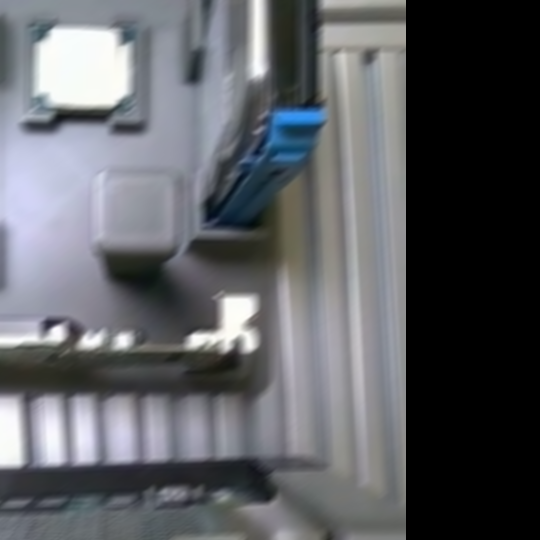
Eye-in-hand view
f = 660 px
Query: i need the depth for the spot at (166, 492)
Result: 32.1 cm
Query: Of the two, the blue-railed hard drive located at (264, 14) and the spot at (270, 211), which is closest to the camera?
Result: the blue-railed hard drive located at (264, 14)
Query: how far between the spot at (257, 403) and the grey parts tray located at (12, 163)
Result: 18.7 cm
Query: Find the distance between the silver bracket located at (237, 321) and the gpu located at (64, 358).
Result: 9.1 cm
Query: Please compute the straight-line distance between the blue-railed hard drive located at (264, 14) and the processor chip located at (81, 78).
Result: 15.4 cm
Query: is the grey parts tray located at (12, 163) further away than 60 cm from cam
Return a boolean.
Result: false
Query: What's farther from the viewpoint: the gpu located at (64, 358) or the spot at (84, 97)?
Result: the spot at (84, 97)
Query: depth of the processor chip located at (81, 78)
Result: 35.7 cm
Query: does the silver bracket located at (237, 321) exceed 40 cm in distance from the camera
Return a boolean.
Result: false
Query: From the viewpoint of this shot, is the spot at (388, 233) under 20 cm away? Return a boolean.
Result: false
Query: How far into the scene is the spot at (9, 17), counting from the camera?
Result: 36.8 cm
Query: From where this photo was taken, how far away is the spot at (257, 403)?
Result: 36.3 cm
